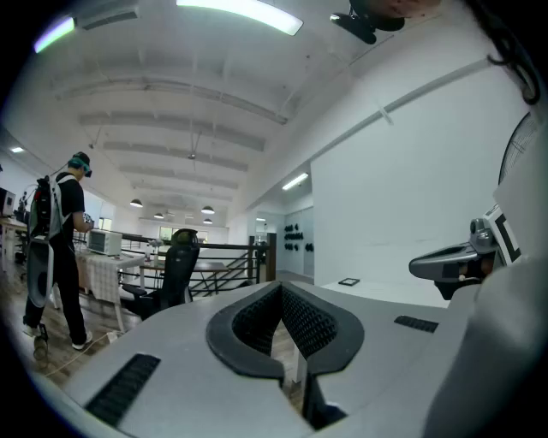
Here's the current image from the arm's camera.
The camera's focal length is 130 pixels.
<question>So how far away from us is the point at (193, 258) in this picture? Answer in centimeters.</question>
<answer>101.0cm</answer>
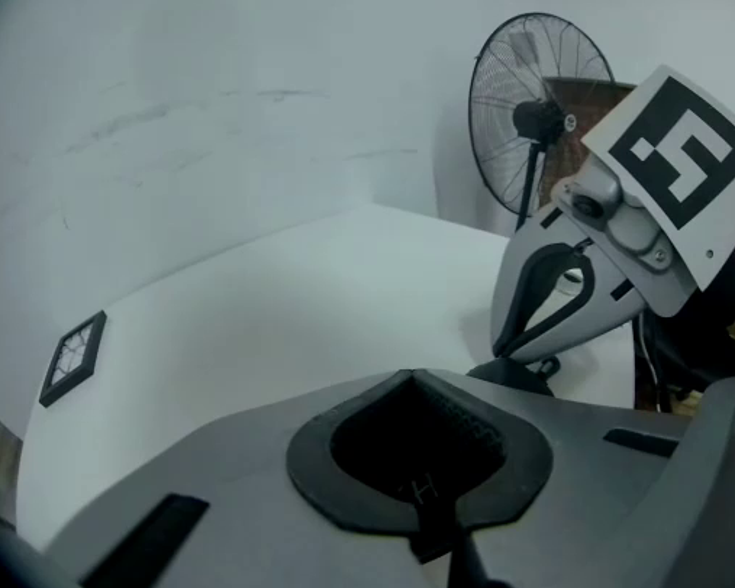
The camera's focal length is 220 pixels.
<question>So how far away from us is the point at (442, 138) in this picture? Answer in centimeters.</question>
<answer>64.3cm</answer>
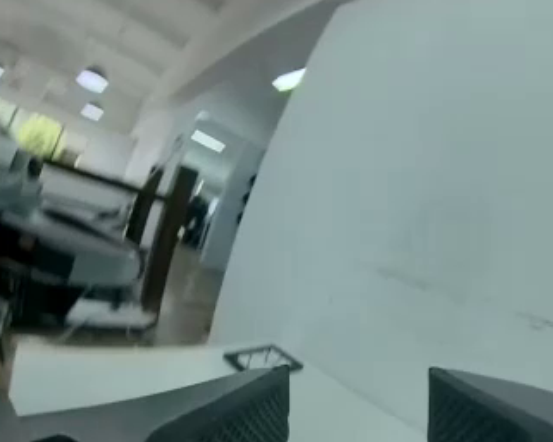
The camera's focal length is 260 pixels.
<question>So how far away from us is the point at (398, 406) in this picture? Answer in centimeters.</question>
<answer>40.7cm</answer>
